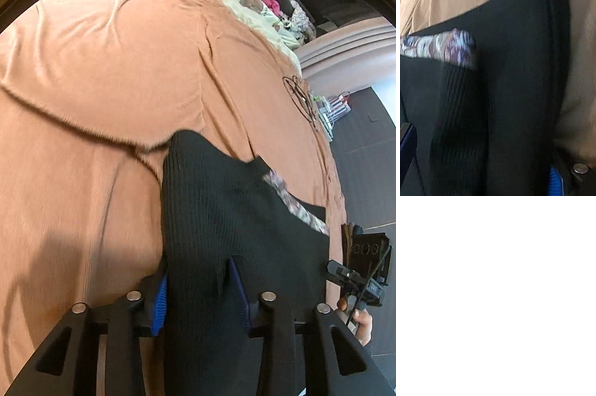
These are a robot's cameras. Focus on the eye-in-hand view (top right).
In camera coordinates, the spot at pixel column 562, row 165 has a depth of 93 mm.
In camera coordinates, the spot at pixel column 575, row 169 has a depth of 86 mm.
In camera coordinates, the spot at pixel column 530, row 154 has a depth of 101 mm.
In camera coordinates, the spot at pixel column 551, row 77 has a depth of 104 mm.
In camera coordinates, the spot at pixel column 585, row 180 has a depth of 79 mm.
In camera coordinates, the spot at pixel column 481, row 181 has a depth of 115 mm.
